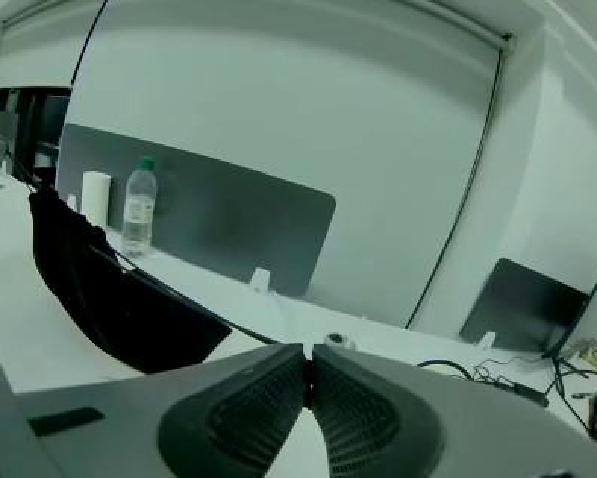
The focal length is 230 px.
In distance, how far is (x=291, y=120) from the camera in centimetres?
66.0

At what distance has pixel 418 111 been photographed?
0.611 metres

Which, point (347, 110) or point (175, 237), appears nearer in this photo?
point (175, 237)

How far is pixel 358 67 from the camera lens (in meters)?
0.600

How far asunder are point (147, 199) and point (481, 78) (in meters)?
1.058

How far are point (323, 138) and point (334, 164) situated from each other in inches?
3.38

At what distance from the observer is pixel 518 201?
44.6cm

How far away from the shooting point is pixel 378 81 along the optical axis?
60.3cm

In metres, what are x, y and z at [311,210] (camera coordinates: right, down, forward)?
(0.025, -0.057, 0.453)

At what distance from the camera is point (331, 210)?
0.449 m

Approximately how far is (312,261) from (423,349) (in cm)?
32.6

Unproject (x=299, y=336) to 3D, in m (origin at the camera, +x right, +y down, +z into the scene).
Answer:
(0.000, 0.180, 0.408)

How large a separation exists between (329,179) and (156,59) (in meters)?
0.784

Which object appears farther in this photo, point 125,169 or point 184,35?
point 184,35

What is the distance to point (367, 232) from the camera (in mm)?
717

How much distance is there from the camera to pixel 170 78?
0.659m

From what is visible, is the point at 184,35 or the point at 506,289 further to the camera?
the point at 184,35

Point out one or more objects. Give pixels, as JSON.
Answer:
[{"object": "bag", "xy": [102, 287]}]
